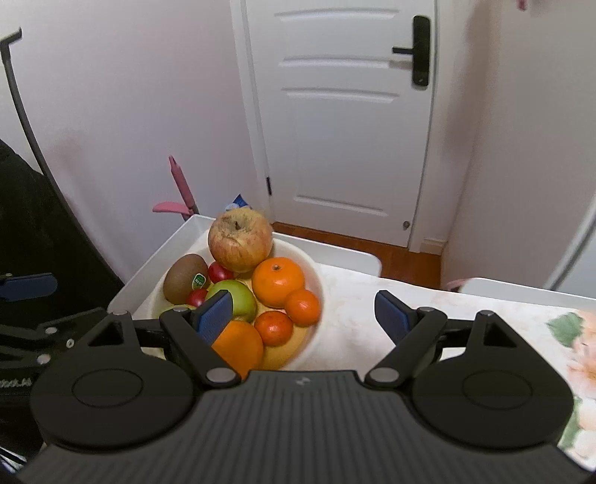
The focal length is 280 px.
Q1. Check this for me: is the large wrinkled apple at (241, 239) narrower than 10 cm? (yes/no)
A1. yes

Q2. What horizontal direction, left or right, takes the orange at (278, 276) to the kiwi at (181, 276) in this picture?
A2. left

